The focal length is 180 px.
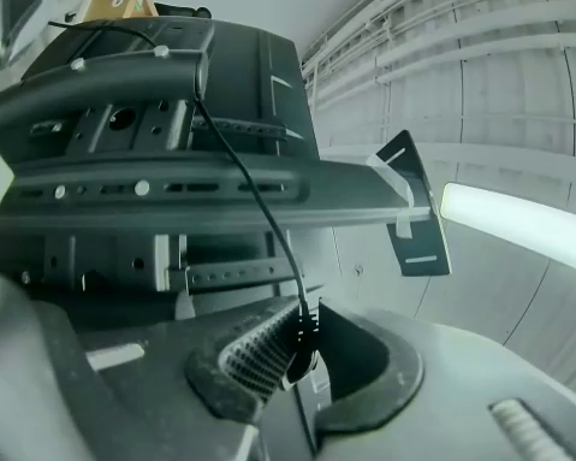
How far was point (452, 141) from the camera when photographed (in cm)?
81.7

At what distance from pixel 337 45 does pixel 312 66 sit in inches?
28.66

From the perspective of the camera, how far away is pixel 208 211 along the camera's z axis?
0.134 m

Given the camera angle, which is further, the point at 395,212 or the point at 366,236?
the point at 366,236

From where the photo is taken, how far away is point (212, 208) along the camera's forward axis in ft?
0.445

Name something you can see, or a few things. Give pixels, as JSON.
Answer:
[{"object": "cable", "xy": [256, 193]}]

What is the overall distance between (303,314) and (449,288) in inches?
58.93

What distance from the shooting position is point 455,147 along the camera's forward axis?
2.344 feet

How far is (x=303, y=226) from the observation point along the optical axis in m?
0.164

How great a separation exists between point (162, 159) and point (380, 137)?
1.804m

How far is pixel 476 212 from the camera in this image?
20.47 inches

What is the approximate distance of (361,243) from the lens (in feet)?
6.317

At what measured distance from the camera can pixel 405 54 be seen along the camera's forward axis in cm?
83.4

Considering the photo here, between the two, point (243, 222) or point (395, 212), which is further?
point (395, 212)

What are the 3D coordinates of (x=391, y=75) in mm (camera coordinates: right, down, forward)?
(805, -1247, 1009)

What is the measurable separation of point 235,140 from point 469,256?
1.420 m

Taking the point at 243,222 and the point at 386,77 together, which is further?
the point at 386,77

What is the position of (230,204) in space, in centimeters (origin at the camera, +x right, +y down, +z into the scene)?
(-4.6, -2.1, 14.2)
